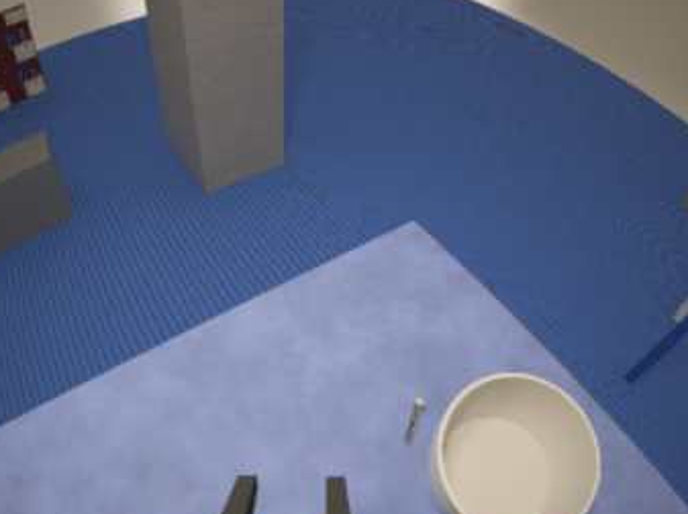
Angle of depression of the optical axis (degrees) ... 48
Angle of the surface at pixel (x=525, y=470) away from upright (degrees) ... 90
